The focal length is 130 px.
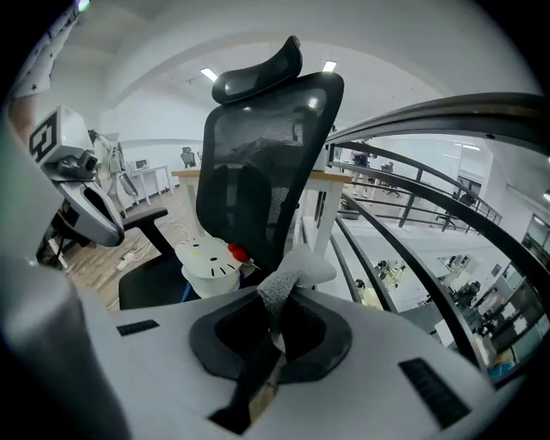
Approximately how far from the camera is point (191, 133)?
3268mm

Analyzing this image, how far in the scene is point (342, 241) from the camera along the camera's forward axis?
1.32m

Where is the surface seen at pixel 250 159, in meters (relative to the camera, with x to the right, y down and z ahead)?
(-0.067, -0.162, 0.313)

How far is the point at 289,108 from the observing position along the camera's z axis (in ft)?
0.77

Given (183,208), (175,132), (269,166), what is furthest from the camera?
(175,132)

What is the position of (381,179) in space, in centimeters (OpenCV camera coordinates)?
(39.4, -16.1, 39.9)

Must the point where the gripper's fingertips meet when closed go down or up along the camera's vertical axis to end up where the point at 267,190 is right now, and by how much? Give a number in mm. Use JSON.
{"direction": "up", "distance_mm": 126}

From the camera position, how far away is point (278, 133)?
0.856ft

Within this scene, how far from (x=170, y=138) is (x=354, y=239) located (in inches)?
179.10

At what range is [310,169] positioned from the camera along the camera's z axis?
230 millimetres

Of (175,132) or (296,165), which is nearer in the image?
(296,165)

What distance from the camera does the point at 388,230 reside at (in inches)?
14.60

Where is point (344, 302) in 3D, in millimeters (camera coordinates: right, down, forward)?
(43, 51, 69)

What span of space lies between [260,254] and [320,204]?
1.14 meters

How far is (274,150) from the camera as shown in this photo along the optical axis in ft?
0.90

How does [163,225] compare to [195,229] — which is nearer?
[195,229]

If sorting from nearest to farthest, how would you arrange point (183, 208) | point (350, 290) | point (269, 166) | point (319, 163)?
1. point (269, 166)
2. point (319, 163)
3. point (350, 290)
4. point (183, 208)

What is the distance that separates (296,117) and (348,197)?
58.7 centimetres

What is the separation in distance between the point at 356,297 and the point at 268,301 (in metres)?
0.64

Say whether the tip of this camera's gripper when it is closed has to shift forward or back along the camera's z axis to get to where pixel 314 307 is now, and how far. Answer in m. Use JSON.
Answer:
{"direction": "back", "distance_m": 0.039}

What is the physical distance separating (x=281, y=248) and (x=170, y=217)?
7.004ft

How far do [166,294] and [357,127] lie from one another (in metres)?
1.03

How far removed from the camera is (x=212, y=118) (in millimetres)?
397

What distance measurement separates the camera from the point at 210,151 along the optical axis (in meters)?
0.41

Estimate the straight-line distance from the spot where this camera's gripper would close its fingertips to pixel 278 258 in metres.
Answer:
0.20

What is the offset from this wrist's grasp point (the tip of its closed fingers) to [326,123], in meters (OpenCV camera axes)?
(0.098, -0.236, 0.091)

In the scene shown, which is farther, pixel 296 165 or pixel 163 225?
pixel 163 225
